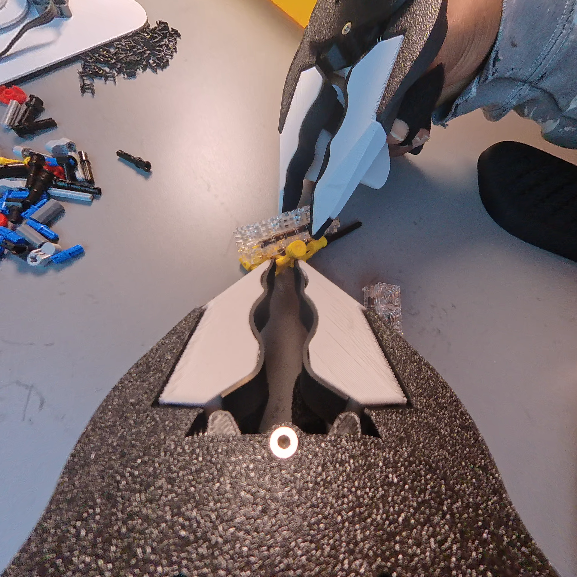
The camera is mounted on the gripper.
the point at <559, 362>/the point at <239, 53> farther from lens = point at <239, 53>
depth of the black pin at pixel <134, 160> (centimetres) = 17.1
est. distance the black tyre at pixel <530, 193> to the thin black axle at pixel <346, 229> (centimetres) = 20.6
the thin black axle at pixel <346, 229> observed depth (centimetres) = 19.5
